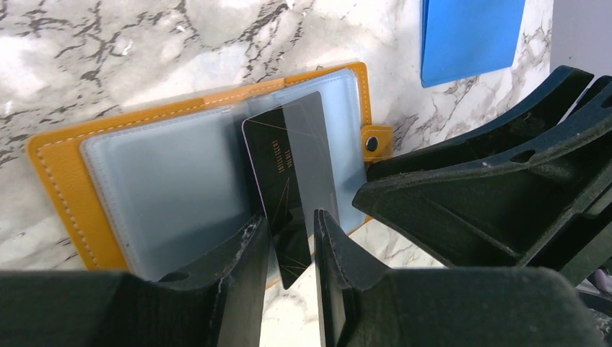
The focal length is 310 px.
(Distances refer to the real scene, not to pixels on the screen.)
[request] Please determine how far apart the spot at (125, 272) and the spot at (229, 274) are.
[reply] 4.0 cm
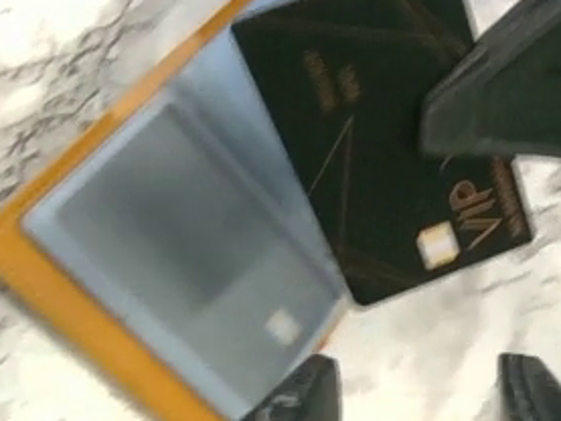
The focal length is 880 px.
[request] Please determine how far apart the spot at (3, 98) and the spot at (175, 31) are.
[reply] 6.0 cm
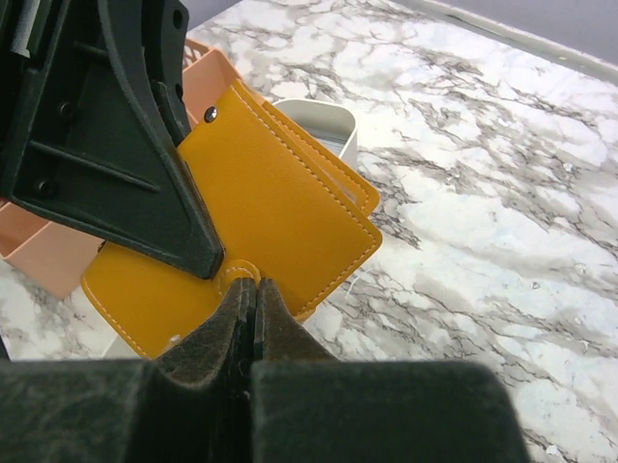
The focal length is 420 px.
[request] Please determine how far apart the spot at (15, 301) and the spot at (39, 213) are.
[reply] 37.1 cm
